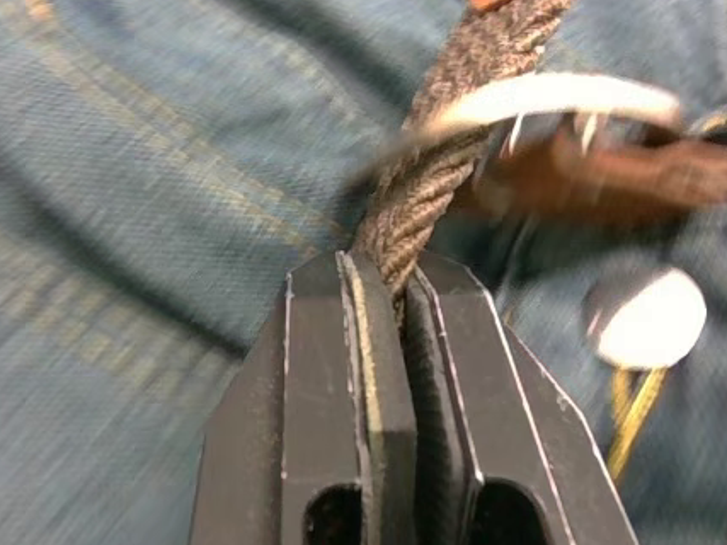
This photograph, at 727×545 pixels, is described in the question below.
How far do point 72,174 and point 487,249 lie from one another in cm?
7.7

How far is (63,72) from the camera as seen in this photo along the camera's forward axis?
13.4 cm

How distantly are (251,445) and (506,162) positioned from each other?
0.057 metres

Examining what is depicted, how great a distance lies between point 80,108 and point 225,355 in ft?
0.191

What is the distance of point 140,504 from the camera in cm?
10.6

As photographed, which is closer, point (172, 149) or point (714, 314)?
point (714, 314)

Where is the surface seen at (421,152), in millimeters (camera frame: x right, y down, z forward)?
(7, -16, 87)

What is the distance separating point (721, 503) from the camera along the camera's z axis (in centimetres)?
9.2

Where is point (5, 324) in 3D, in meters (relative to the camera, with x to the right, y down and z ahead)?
(-0.062, 0.009, 0.115)

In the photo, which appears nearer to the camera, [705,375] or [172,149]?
[705,375]

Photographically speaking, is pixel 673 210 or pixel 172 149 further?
pixel 172 149

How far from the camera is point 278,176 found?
13.0 cm

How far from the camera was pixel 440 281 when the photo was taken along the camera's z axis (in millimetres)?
79

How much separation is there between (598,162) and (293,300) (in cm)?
5.0

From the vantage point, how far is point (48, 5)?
5.58 inches

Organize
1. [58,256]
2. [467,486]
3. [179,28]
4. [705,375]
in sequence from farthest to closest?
1. [179,28]
2. [58,256]
3. [705,375]
4. [467,486]

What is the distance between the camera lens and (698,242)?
0.101 metres

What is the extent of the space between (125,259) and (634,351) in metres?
0.085

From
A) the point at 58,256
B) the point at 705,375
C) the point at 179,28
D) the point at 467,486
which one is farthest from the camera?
the point at 179,28

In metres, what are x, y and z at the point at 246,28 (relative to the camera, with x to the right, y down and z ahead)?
(-0.027, -0.056, 0.149)

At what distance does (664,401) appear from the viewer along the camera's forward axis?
0.306 ft

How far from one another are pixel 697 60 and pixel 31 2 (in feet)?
0.521

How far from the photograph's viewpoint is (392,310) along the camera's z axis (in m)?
0.076
